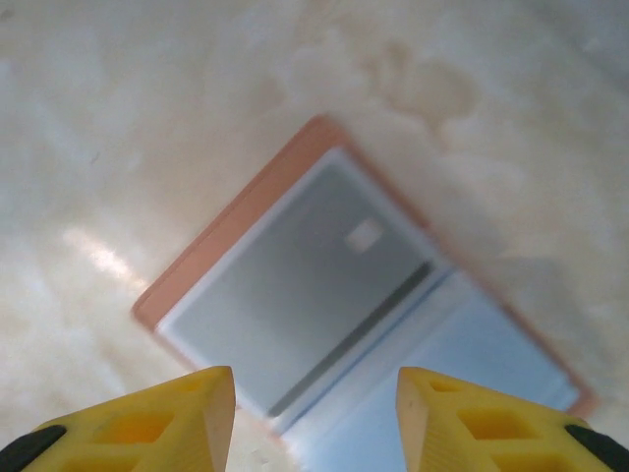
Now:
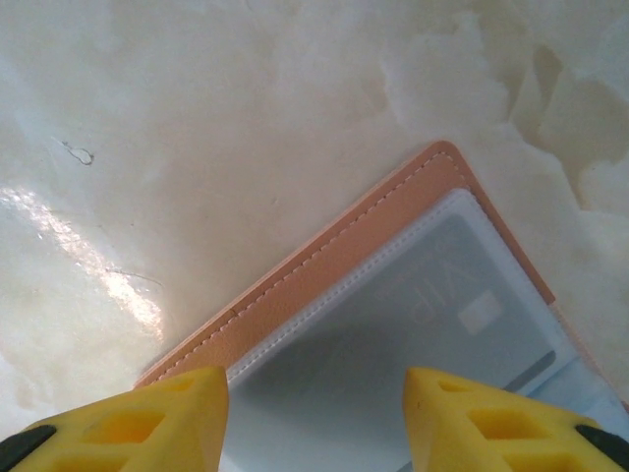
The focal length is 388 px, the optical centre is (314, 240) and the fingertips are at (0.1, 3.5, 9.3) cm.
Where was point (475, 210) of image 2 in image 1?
[349, 160]
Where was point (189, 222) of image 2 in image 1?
[157, 195]
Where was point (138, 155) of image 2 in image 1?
[122, 154]
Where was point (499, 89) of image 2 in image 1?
[363, 75]
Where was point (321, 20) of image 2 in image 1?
[232, 47]
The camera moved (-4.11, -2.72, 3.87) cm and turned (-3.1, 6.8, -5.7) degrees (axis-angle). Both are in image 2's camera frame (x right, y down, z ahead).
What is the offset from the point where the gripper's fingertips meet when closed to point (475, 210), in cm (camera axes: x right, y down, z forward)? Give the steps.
Same point in image 1: (349, 160)
Lens distortion: small
Corrected for the turn = (349, 160) rotated by (3.1, -6.8, 5.7) degrees = (312, 140)
Disparity in x = 312 - 475 = -163 px
Pixels from centre = 312 - 314 = -2 px
Depth = (focal length · move right - pixels from centre · move ahead) / disparity = (388 · (-4.11) - (-2) · 3.87) / (-163) = (-1594.68 - (-7.74)) / (-163) = -1586.94 / (-163) = 9.7 cm
Right of the camera = (x - centre x) · depth / focal length = (475 - 314) · 9.7 / 388 = 4.0 cm
Down from the camera = (y - centre y) · depth / focal length = (210 - 240) · 9.7 / 388 = -0.8 cm
From the fingertips = (right, down, depth) - fingertips = (4.0, -0.8, 9.7) - (0.1, 3.5, 9.3) = (3.9, -4.3, 0.4) cm
Between the fingers? no
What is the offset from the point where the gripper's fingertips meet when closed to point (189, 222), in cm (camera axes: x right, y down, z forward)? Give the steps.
Same point in image 1: (157, 195)
Lens distortion: small
Corrected for the turn = (157, 195) rotated by (3.1, -6.8, 5.7) degrees = (106, 151)
Disparity in x = 106 - 189 = -83 px
Pixels from centre = 106 - 314 = -208 px
Depth = (focal length · move right - pixels from centre · move ahead) / disparity = (388 · (-4.11) - (-208) · 3.87) / (-83) = (-1594.68 - (-804.96)) / (-83) = -789.72 / (-83) = 9.5 cm
Right of the camera = (x - centre x) · depth / focal length = (189 - 314) · 9.5 / 388 = -3.1 cm
Down from the camera = (y - centre y) · depth / focal length = (222 - 240) · 9.5 / 388 = -0.4 cm
From the fingertips = (right, down, depth) - fingertips = (-3.1, -0.4, 9.5) - (0.1, 3.5, 9.3) = (-3.2, -3.9, 0.2) cm
Between the fingers? no
